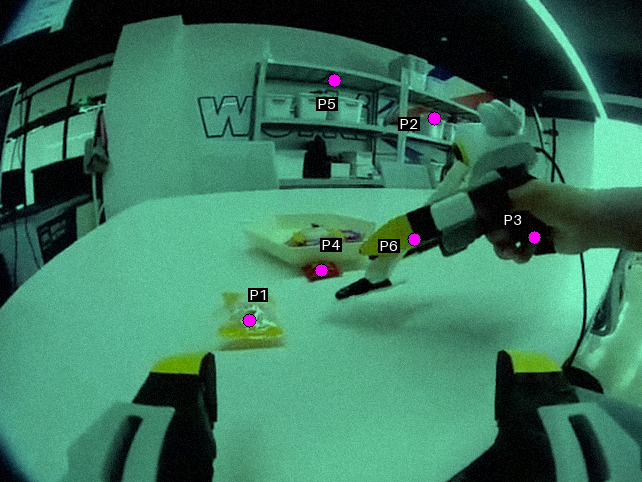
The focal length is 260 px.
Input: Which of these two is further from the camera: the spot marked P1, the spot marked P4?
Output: The spot marked P4 is deeper.
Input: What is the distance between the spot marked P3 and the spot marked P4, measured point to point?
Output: Looks like 242 mm.
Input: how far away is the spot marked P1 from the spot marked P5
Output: Just about 2883 mm.
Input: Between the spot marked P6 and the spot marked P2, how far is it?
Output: The distance is about 3209 mm.
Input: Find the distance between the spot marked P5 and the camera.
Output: Its depth is about 2443 mm.
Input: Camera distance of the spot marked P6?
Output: Looks like 190 mm.
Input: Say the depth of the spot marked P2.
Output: Estimated at 2714 mm.
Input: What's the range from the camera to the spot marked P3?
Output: 175 mm.
